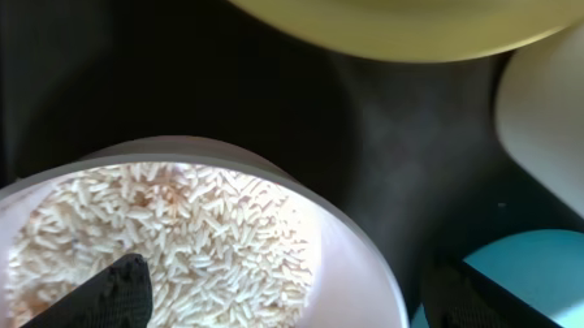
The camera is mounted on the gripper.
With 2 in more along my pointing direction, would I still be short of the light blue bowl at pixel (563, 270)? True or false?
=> false
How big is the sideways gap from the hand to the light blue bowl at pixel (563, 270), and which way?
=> Estimate: 8 cm to the right.
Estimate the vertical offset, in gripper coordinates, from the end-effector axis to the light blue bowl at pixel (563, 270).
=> It's 2 cm down in the gripper's frame.
